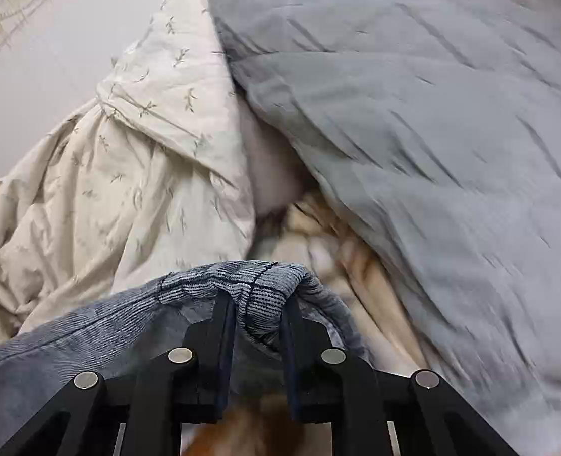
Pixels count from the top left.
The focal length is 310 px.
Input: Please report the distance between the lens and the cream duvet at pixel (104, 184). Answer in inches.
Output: approx. 14 inches
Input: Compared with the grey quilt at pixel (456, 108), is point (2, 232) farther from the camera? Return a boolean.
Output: true
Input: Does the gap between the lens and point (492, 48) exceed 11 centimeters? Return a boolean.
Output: true
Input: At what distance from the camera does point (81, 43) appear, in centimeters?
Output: approx. 42 centimeters
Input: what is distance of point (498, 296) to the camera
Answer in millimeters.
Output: approx. 136 millimeters
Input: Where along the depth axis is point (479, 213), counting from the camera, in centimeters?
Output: approx. 15 centimeters
